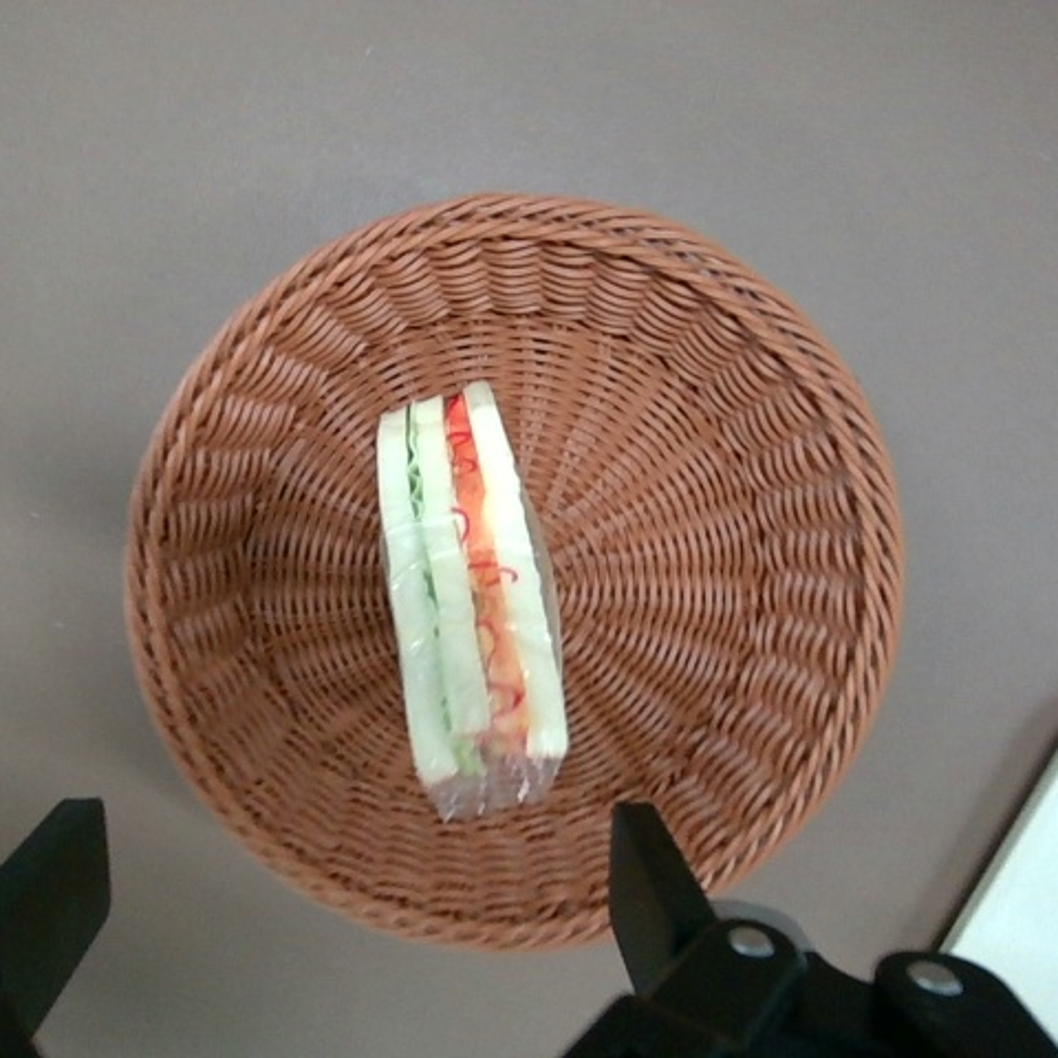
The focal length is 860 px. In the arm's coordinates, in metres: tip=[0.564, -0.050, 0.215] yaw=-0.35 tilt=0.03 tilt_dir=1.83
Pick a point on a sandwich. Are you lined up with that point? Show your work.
Sandwich: at (468, 607)
Spot straight below the gripper: (395, 652)
Error right in the picture ≈ 0.024 m
Error up in the picture ≈ 0.014 m
Picture right, in the arm's axes = (cos(yaw), sin(yaw)) = (cos(-0.35), sin(-0.35)) = (0.939, -0.343)
Picture up, in the arm's axes = (-sin(yaw), cos(yaw)) = (0.343, 0.939)
Move = error right × picture right + error up × picture up = 0.024 × (0.939, -0.343) + 0.014 × (0.343, 0.939) = (0.027, 0.005) m
New position = tip + move = (0.564, -0.050) + (0.027, 0.005) = (0.591, -0.045) m
Length of the move = √(0.027² + 0.005²) = 0.027 m
Lined up (within 0.02 m)? 0.027 ≥ 0.02, so no
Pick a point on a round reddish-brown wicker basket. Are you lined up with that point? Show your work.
Round reddish-brown wicker basket: at (710, 552)
Spot straight below the gripper: (395, 652)
Error right in the picture ≈ 0.129 m
Error up in the picture ≈ 0.018 m
Picture right, in the arm's axes = (cos(yaw), sin(yaw)) = (cos(-0.35), sin(-0.35)) = (0.939, -0.343)
Picture up, in the arm's axes = (-sin(yaw), cos(yaw)) = (0.343, 0.939)
Move = error right × picture right + error up × picture up = 0.129 × (0.939, -0.343) + 0.018 × (0.343, 0.939) = (0.127, -0.027) m
New position = tip + move = (0.564, -0.050) + (0.127, -0.027) = (0.691, -0.077) m
Length of the move = √(0.127² + (-0.027)²) = 0.130 m
Lined up (within 0.02 m)? 0.130 ≥ 0.02, so no
